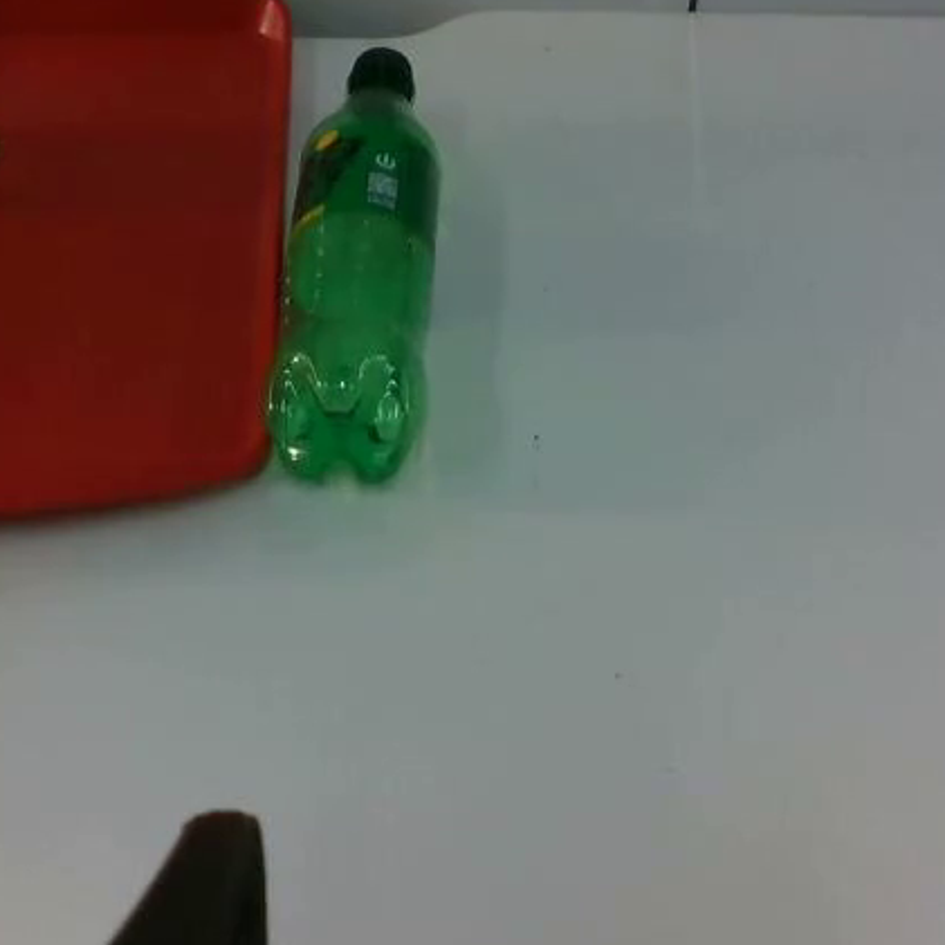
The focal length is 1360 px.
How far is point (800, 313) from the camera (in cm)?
56.4
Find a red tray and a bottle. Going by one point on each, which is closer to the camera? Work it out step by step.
Red tray: pixel (46, 342), depth ≈ 57.5 cm
Bottle: pixel (344, 393), depth ≈ 48.1 cm
Comparison: 48.1 < 57.5
Answer: bottle
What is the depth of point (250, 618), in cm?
47.8
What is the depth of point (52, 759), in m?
0.446
